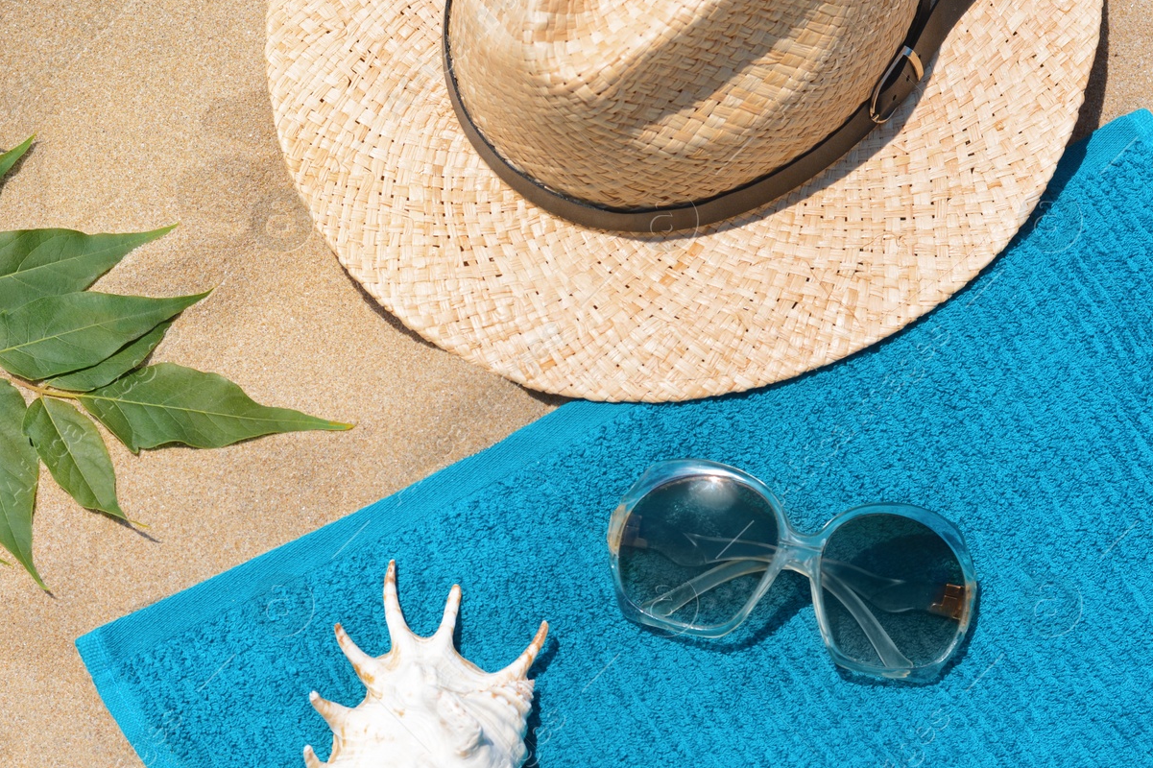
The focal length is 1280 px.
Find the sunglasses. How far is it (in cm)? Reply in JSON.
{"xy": [747, 546], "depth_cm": 49.3}
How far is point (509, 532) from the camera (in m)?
0.515
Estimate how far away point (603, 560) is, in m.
0.513
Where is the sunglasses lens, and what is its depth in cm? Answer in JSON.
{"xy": [693, 551], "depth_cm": 49.2}
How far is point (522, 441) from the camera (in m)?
0.519
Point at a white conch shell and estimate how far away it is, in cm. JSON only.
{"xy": [418, 743], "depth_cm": 47.1}
